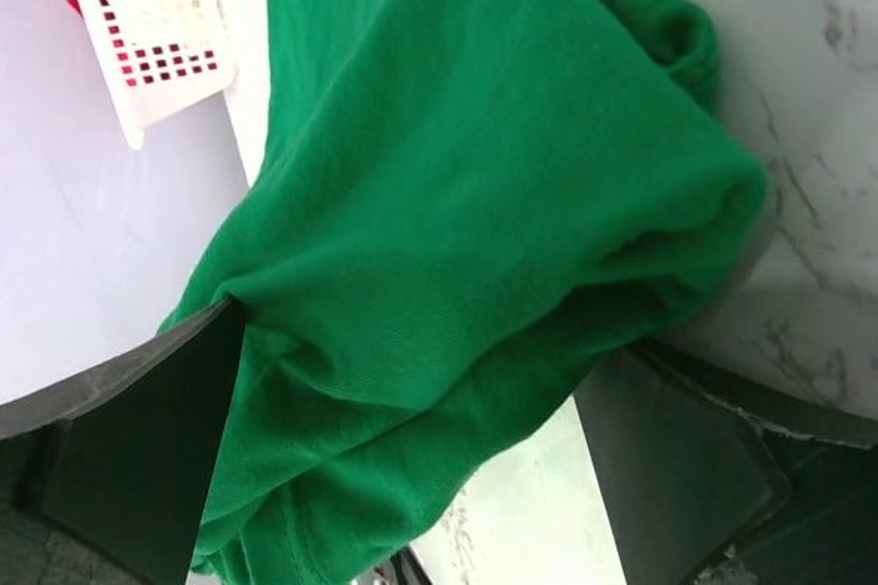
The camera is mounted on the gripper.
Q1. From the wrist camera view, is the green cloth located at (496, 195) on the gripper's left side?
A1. no

